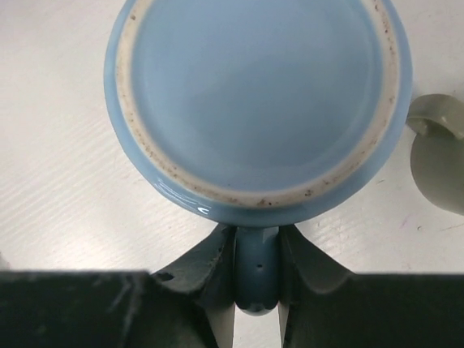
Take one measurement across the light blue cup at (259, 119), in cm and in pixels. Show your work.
Actual span ≈ 9.5 cm
Edges: (111, 119), (405, 119)
Apparent span = 405 - 111 = 294 px
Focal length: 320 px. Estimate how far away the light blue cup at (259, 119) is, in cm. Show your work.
Depth = focal length × actual span / apparent span = 320 × 9.5 / 294 = 10.3 cm
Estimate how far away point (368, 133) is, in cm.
10.0
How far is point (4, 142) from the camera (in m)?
0.202
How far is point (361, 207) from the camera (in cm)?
19.5
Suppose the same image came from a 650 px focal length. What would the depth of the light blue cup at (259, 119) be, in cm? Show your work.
Depth = focal length × actual span / apparent span = 650 × 9.5 / 294 = 21.0 cm
